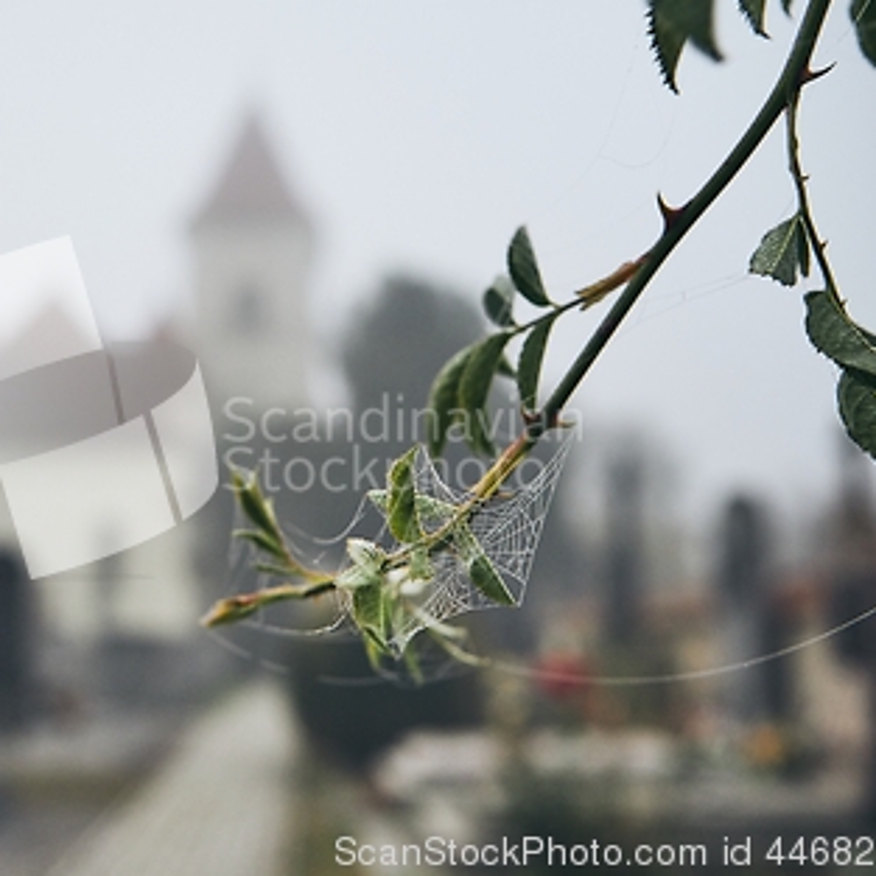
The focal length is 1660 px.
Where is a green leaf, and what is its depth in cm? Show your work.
Location: (479, 393)
Opposite edges: (471, 449), (488, 337)
Apparent size = sqrt((488 - 471)**2 + (449 - 337)**2) = 113 px
Physical size ~ 3.1 cm
Depth = focal length * physical size / apparent size = 1660 * 3.1 / 113 = 45.5 cm
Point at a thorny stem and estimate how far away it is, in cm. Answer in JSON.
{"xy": [628, 281], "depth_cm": 45.6}
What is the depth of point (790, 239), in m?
0.477
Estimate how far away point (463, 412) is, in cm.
45.6
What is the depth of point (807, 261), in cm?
47.2
